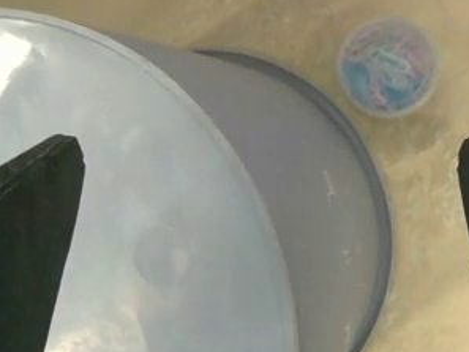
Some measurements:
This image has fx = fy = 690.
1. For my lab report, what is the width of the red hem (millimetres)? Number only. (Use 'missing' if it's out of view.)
missing
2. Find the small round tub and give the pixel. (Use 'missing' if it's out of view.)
(389,65)
